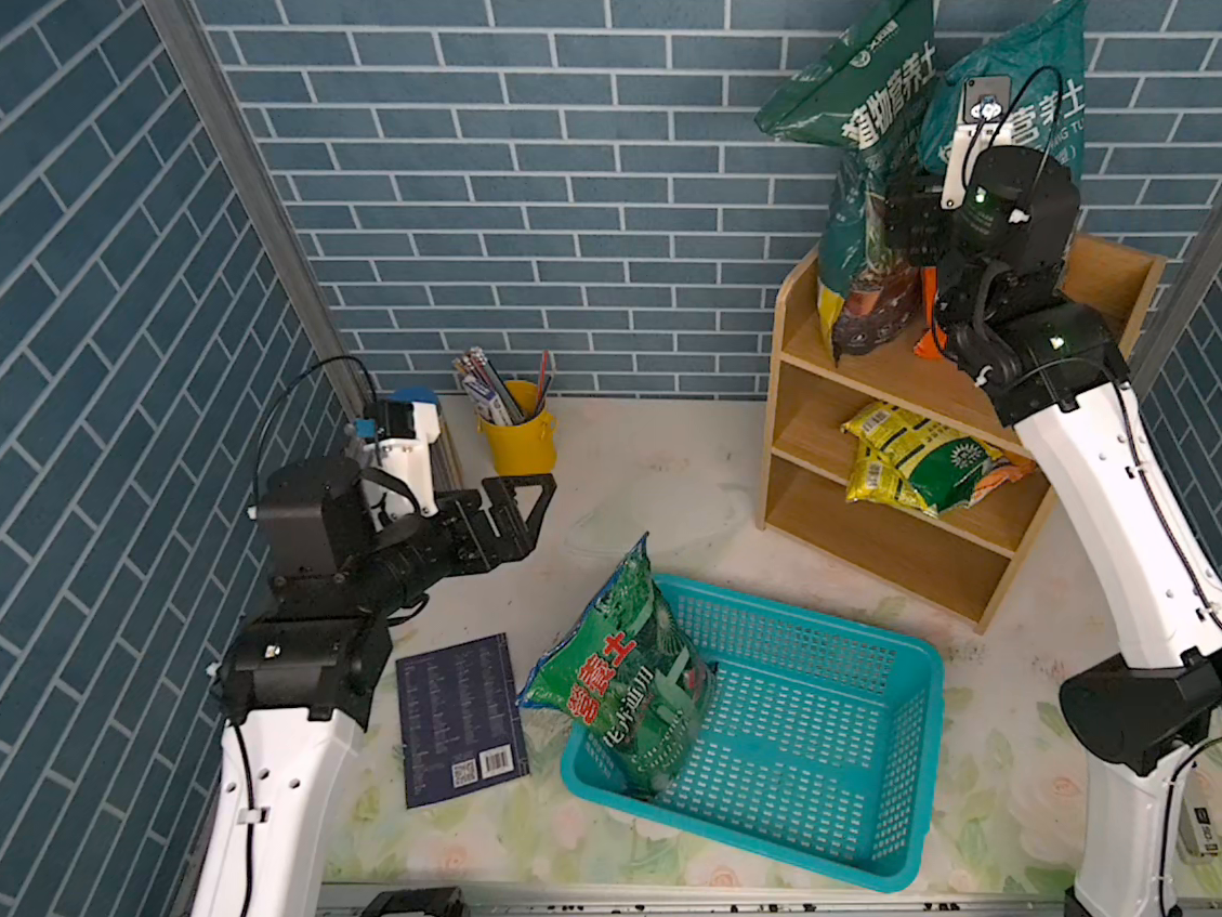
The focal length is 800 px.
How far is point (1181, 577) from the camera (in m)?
0.495
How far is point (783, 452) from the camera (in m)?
0.963
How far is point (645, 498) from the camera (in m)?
1.131
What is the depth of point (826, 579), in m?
1.050
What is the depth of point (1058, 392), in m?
0.504
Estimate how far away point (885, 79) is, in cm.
67.5
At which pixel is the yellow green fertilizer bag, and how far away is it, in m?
(899, 457), 0.886 m
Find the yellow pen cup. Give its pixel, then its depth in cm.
(520, 450), 111.0 cm
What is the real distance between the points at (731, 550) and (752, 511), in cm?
7.3
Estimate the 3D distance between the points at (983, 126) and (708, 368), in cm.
69.8
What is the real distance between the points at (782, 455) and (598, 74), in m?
0.475
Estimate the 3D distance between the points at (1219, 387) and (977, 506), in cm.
43.2
